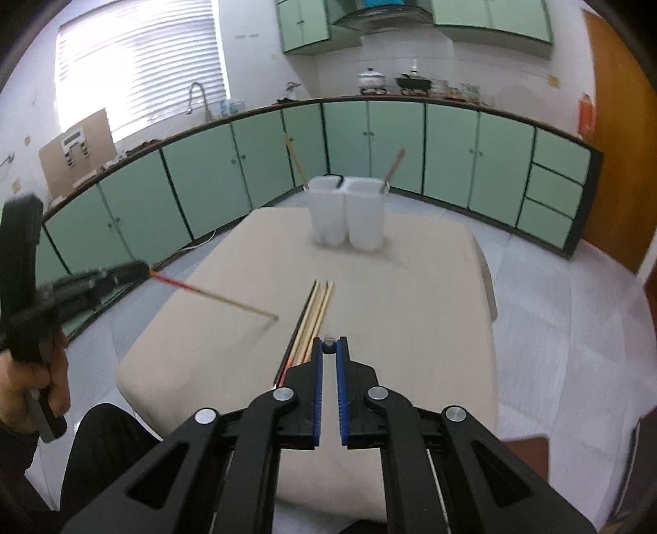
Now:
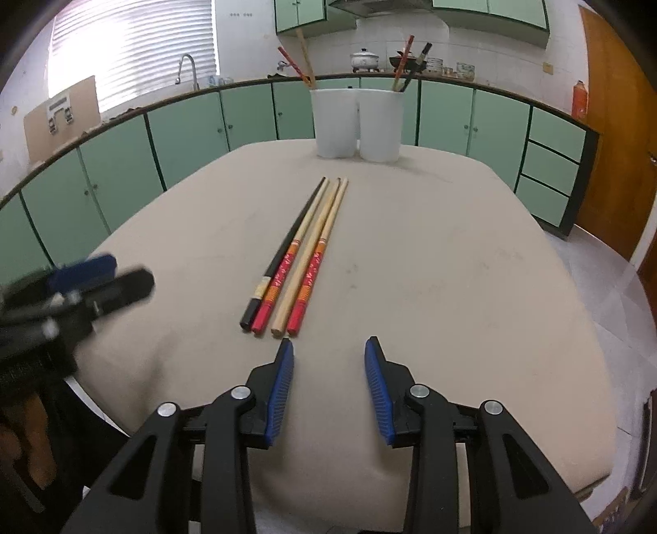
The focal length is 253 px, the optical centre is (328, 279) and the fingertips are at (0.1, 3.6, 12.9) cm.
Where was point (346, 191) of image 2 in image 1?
[331, 296]
